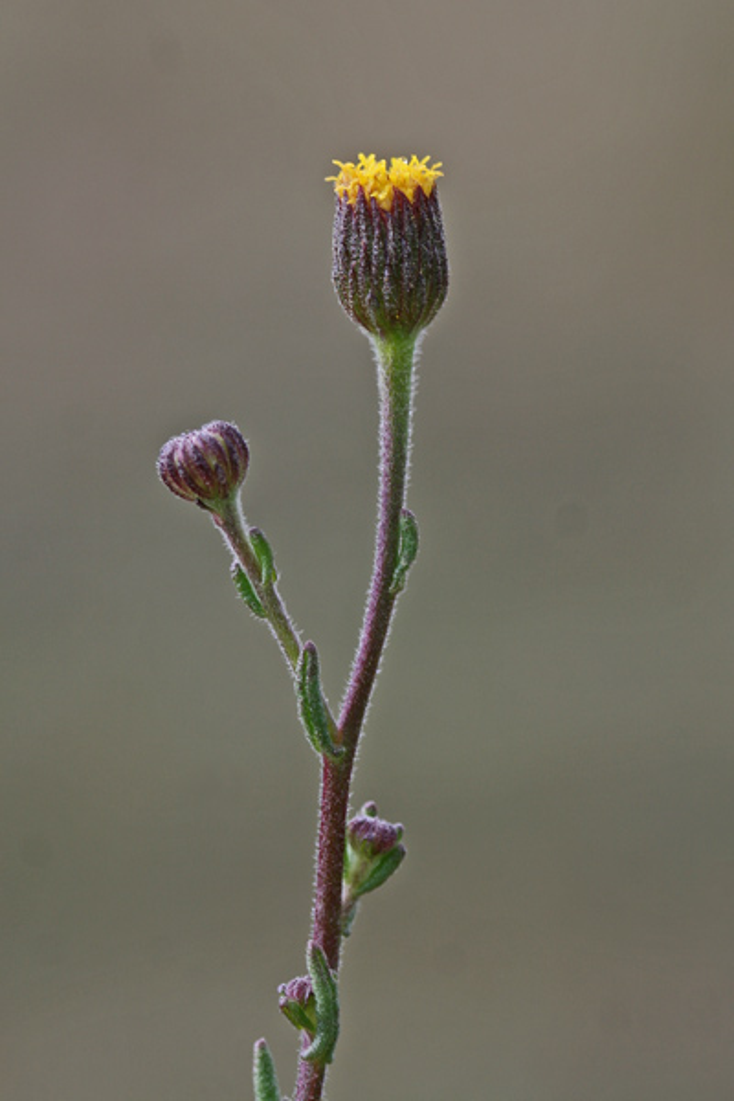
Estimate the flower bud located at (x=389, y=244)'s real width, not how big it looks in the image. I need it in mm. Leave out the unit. 7
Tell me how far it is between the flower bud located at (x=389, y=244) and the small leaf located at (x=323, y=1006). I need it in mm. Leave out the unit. 48
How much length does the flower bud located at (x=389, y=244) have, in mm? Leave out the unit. 11
